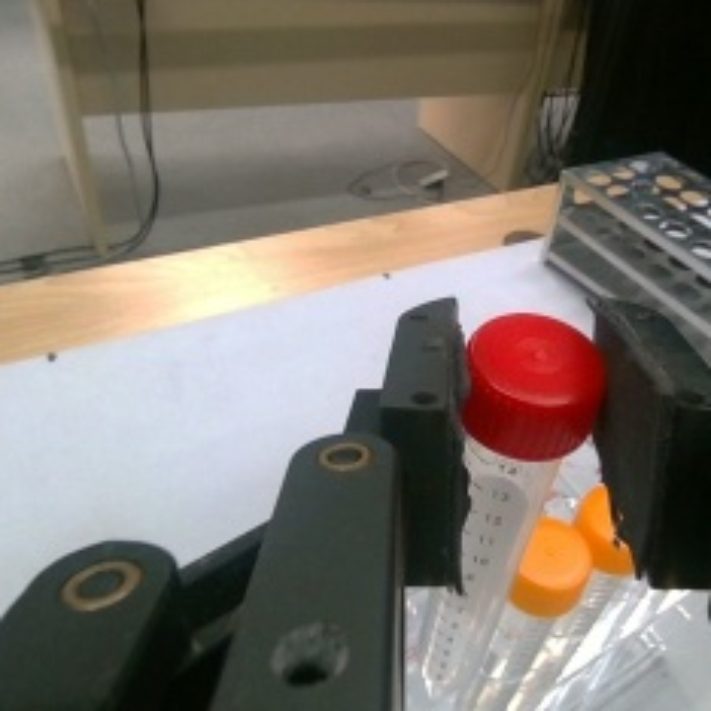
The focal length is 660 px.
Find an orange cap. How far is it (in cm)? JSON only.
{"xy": [554, 566], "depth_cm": 14.9}
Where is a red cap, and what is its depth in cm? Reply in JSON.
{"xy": [536, 369], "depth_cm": 10.0}
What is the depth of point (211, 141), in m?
2.153
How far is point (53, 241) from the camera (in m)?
1.576
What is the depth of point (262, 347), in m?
0.369
